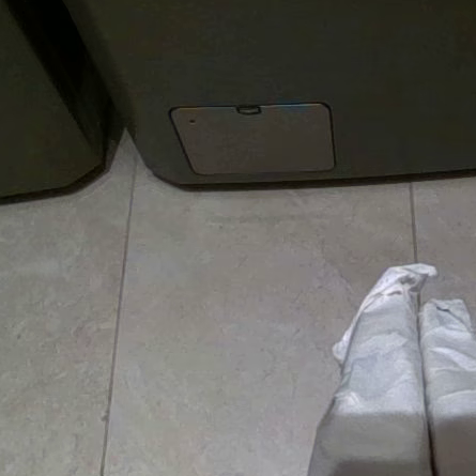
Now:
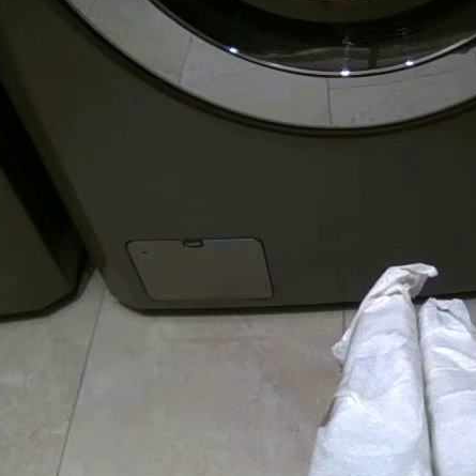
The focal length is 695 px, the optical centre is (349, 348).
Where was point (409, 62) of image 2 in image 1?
out of view
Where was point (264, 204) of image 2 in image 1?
[338, 62]
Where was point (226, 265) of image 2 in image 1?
[285, 134]
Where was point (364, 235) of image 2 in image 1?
[448, 98]
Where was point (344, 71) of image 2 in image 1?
out of view
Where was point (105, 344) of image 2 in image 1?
[145, 225]
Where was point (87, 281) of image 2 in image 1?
[114, 150]
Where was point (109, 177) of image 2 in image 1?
[154, 30]
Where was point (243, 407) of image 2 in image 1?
[307, 295]
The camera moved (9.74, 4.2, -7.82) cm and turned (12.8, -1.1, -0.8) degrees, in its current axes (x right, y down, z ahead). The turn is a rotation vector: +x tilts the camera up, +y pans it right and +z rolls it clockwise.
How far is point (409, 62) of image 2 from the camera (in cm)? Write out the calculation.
Match in image 1: out of view, so can't triangulate
Depth by eye ≈ 61.2 cm
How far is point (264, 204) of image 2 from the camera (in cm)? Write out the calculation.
Match in image 1: (338, 62)
Lens distortion: small
Without the rotation = (338, 62) rotated by (-12.8, 1.1, 0.8) degrees = (354, 231)
Disparity in x = 354 − 264 = 90 px
Pixels from centre = 354 − 349 = 5 px
Depth = (focal length × move right − pixels from centre × move ahead) / disparity = (695 × 9.74 − 5 × (-7.82)) / 90 = (6769.3 − (-39.1)) / 90 = 6808.4 / 90 = 75.6 cm
